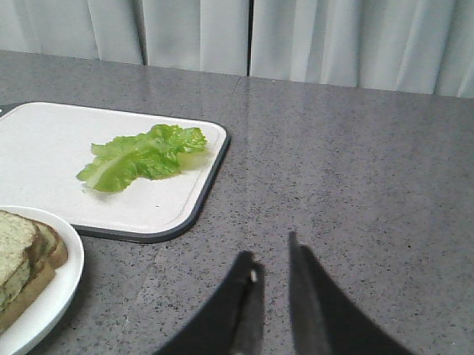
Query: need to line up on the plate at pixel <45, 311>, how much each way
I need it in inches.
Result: left by 6.7 / down by 5.6
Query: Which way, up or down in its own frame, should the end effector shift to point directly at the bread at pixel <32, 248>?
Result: down
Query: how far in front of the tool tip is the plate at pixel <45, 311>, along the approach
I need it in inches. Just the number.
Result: 6.2
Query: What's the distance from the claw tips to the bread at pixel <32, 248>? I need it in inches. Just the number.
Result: 11.1
